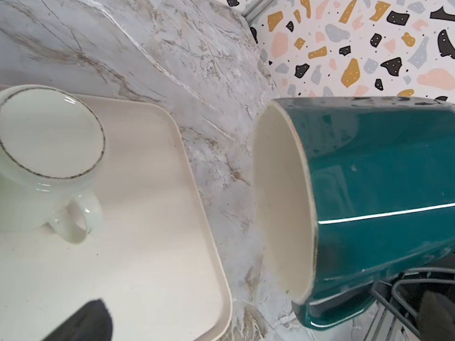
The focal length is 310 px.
Query: A vertical line sweeps across the photo from right to left. Which does it reach last, the white mug at column 40, row 132 or the teal mug at column 382, row 177?
Result: the white mug
Query: Interpolating halfway from the teal mug at column 382, row 177 toward the white mug at column 40, row 132, is the new point to the right or left of where you started?
Result: left
Query: Is it false that the white mug at column 40, row 132 is closer to the camera than the teal mug at column 382, row 177?
Result: yes
